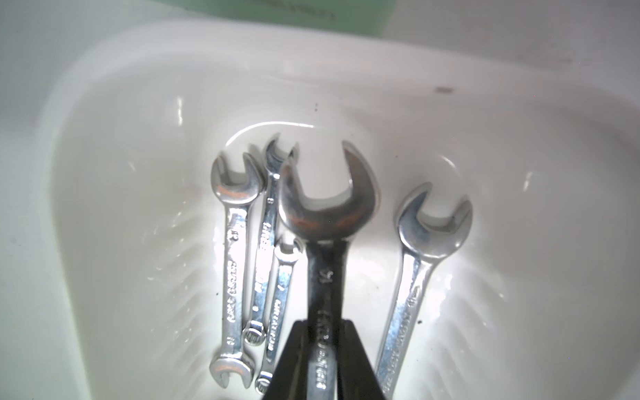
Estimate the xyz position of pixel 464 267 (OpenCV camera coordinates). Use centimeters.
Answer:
(7.7, 3.4, 12.4)

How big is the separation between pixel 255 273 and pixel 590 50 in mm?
177

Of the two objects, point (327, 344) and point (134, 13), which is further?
point (134, 13)

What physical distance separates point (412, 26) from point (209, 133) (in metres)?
0.10

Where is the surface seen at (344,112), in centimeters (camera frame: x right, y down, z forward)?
(1.1, -3.6, 10.4)

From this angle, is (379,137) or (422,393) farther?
(422,393)

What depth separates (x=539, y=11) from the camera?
0.09m

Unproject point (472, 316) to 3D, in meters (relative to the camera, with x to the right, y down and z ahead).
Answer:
(0.086, 0.062, 0.132)

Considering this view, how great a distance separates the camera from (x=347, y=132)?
107 millimetres

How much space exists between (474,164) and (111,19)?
0.18m

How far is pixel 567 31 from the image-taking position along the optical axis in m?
0.09

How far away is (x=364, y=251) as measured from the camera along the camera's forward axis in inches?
4.94

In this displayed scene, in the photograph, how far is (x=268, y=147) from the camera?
111mm

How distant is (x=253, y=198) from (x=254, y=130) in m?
0.03

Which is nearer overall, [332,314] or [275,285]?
[332,314]

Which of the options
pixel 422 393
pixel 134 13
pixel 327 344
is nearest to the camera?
pixel 327 344

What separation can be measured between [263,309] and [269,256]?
0.114 ft

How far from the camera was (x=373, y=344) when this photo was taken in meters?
0.14

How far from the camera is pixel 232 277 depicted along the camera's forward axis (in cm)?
13.5

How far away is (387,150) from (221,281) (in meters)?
0.12

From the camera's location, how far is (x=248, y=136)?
0.362 ft

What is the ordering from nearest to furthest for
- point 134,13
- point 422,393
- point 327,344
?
point 327,344 → point 134,13 → point 422,393

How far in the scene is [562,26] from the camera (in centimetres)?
9.2
